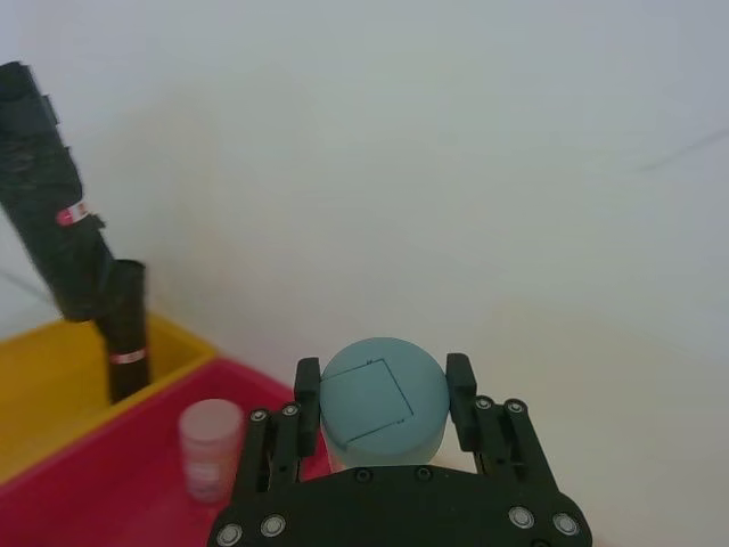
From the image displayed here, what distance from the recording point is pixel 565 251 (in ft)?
0.947

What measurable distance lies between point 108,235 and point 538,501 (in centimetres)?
55.8

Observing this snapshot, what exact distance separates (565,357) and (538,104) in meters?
0.170

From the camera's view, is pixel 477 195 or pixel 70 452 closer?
pixel 477 195

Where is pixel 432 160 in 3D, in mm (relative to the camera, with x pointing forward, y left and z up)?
(313, -46, 80)

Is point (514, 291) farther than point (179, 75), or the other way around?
point (179, 75)

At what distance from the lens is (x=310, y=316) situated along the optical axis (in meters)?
0.418

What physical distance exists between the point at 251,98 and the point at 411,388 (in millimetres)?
305

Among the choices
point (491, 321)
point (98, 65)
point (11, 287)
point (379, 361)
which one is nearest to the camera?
point (379, 361)

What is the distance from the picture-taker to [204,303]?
1.582ft

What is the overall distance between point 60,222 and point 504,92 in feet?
0.950

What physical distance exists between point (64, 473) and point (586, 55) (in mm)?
465

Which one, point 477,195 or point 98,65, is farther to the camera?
point 98,65

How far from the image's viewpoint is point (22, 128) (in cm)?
24.7

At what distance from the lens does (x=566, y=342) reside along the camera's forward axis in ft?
1.011

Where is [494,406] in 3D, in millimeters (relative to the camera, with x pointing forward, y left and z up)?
(150, -43, -45)

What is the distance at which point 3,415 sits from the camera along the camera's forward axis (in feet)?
1.392

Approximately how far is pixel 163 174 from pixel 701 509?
52.5 cm

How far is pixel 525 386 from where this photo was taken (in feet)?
1.096

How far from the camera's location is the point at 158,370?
0.513 m

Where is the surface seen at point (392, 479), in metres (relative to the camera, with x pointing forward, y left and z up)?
(0.107, -0.006, -0.049)

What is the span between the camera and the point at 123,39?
420 mm

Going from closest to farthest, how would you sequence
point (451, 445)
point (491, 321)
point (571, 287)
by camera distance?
point (571, 287), point (491, 321), point (451, 445)
